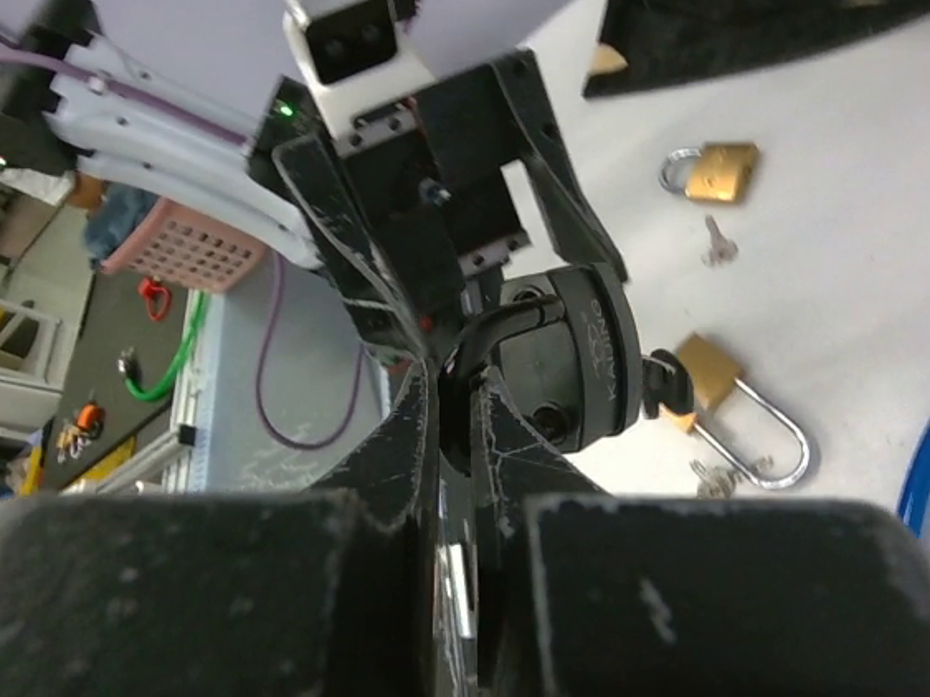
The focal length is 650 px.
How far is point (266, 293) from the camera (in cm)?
92.3
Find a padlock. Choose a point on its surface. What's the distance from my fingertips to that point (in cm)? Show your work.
Where the fingertips would meet: at (459, 375), depth ≈ 14.9 cm
Padlock: at (716, 374), depth ≈ 42.6 cm
Forward = object depth − fingertip depth = 42.6 − 14.9 = 27.7 cm
Right of the fingertips ≈ 16.7 cm
Down from the fingertips ≈ 3.0 cm
Total distance = √(forward² + right² + down²) = √(27.7² + 16.7² + 3.0²) = 32.5 cm
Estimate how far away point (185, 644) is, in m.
0.030
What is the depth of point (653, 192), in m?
0.535
